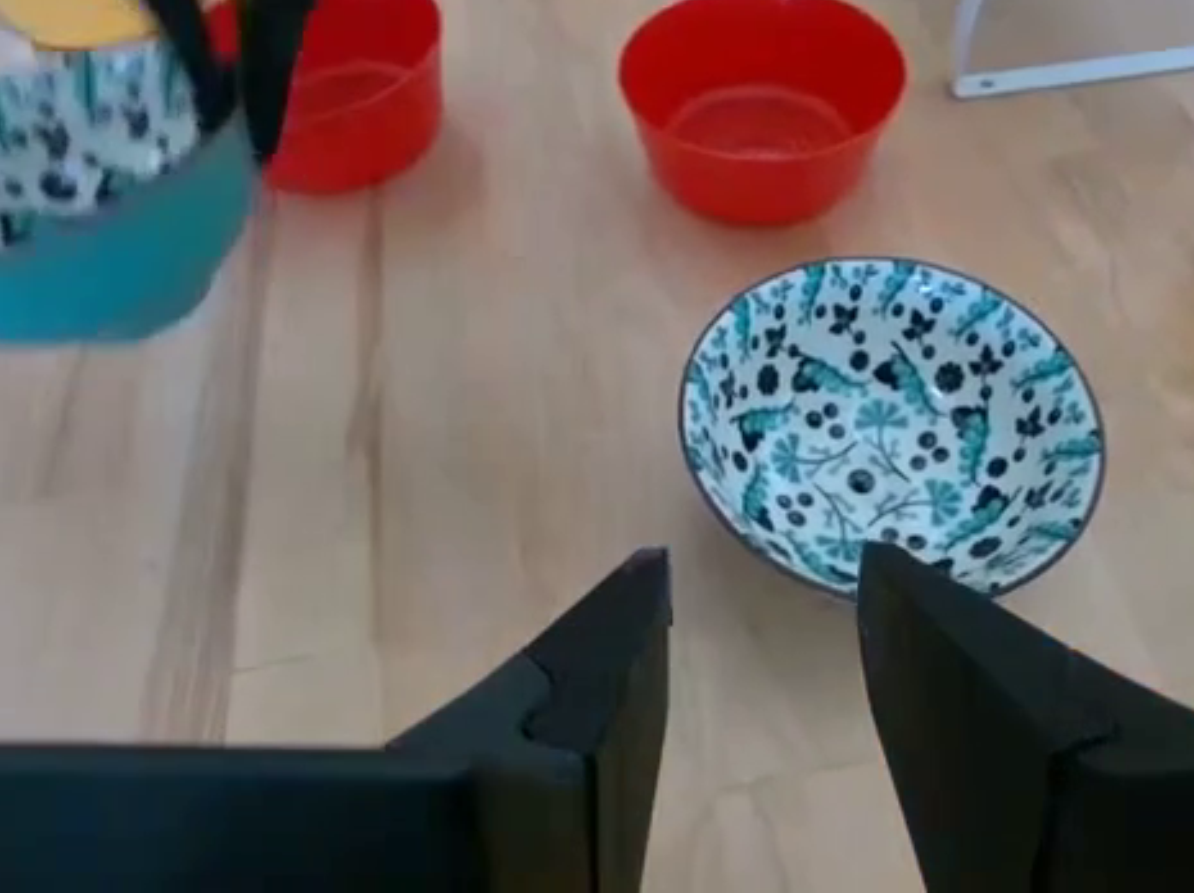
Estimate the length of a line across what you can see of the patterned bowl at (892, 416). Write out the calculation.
Physical size ≈ 11.9 cm
Edge pixels: (681, 428), (1100, 428)
Apparent size = 1100 - 681 = 419 px
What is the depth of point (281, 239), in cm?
36.3
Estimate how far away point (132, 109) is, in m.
0.247
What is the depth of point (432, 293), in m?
0.342
